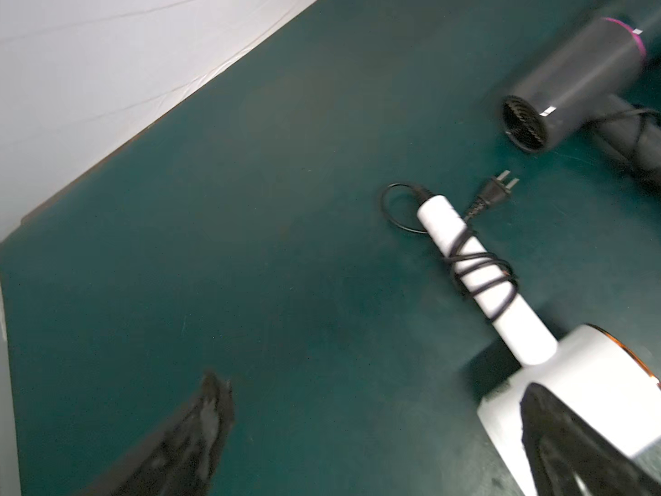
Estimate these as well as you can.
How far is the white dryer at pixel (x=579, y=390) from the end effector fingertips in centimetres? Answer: 20.4cm
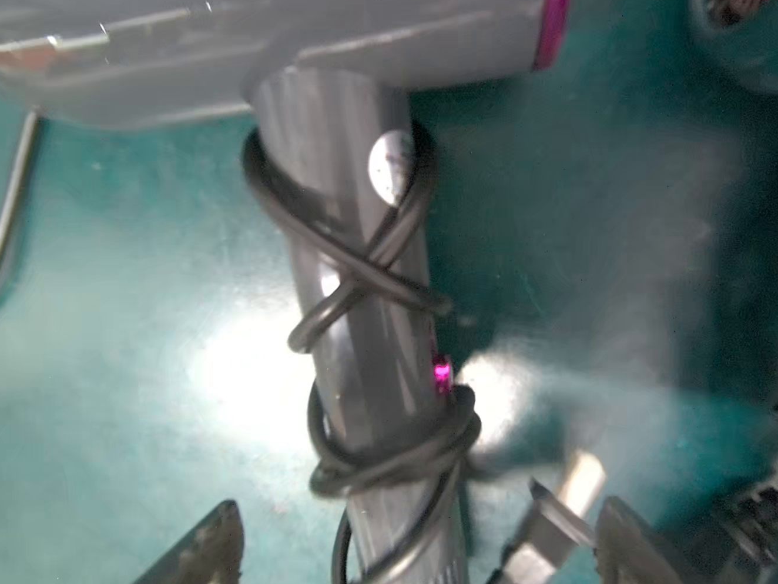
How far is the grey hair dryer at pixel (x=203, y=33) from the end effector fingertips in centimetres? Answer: 10.5cm
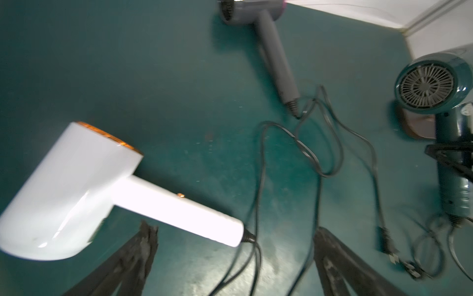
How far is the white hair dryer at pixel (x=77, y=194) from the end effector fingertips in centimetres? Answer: 15.0cm
